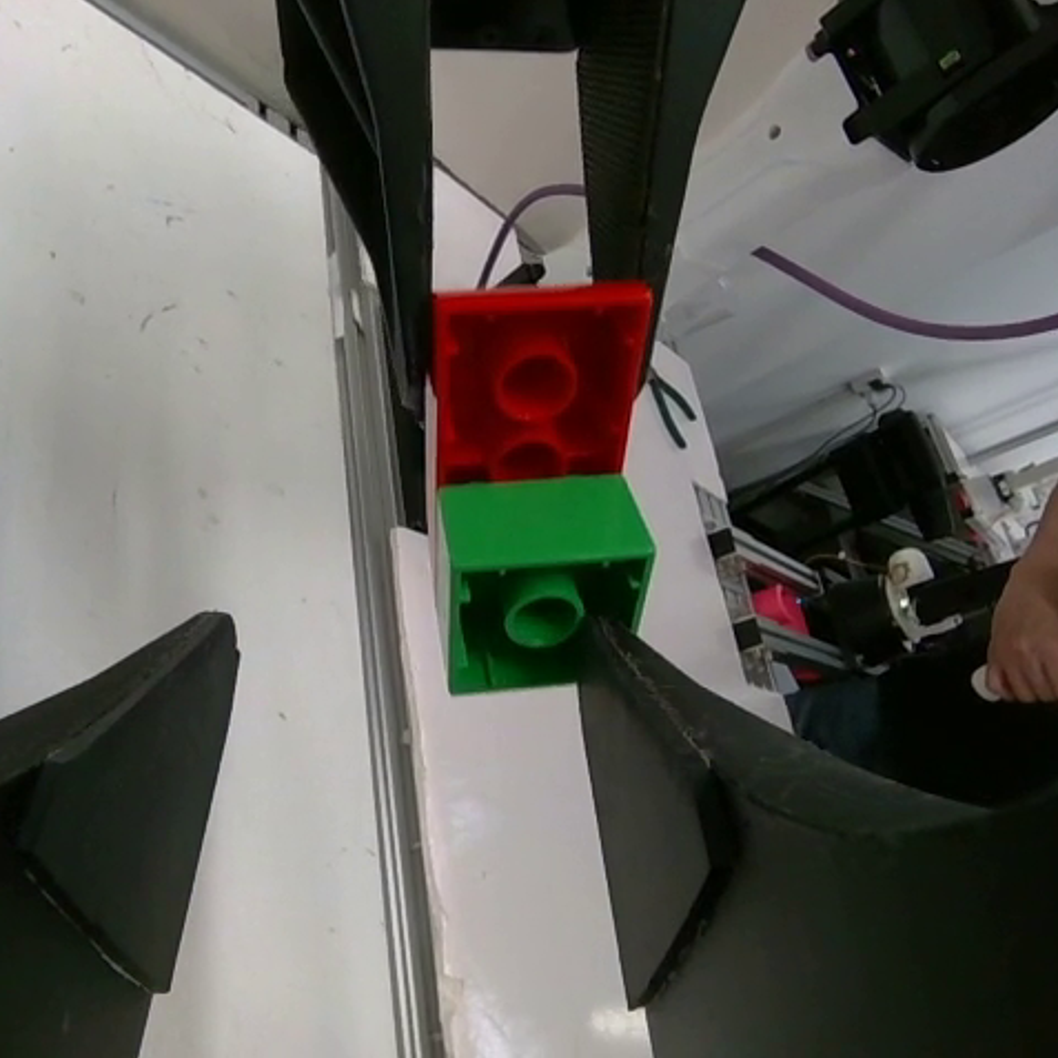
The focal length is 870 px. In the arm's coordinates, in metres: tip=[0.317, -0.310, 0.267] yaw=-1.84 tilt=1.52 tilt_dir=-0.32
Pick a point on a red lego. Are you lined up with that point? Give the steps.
Red lego: pixel (535, 362)
Where the gripper would land if it went straight down: (402, 634)
Gap right in the picture: about -0.013 m, ignoring height (the point only appears right of the landing spot because of the viewpoint)
Gap up in the picture: about 0.026 m
Picture right, in the arm's axes = (cos(yaw), sin(yaw)) = (cos(-1.84), sin(-1.84)) = (-0.266, -0.964)
Picture up, in the arm's axes = (-sin(yaw), cos(yaw)) = (0.964, -0.266)
Move = gap right * picture right + gap up * picture up = -0.013 * (-0.266, -0.964) + 0.026 * (0.964, -0.266) = (0.029, 0.006) m
Goal = tip + move = (0.317, -0.310) + (0.029, 0.006) = (0.346, -0.304) m
Distance to move = sqrt(0.029^2 + 0.006^2) = 0.030 m
Lined up (within 0.02 m)? 0.030 >= 0.02, so no
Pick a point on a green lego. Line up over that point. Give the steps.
Green lego: pixel (535, 555)
Where the gripper would land if it went straight down: (402, 634)
Gap right in the picture: about -0.002 m
Gap up in the picture: about 0.001 m
Picture right, in the arm's axes = (cos(yaw), sin(yaw)) = (cos(-1.84), sin(-1.84)) = (-0.266, -0.964)
Picture up, in the arm's axes = (-sin(yaw), cos(yaw)) = (0.964, -0.266)
Move = gap right * picture right + gap up * picture up = -0.002 * (-0.266, -0.964) + 0.001 * (0.964, -0.266) = (0.001, 0.002) m
Goal = tip + move = (0.317, -0.310) + (0.001, 0.002) = (0.318, -0.308) m
Distance to move = sqrt(0.001^2 + 0.002^2) = 0.002 m
Lined up before the move (within 0.02 m)? 0.002 < 0.02, so yes
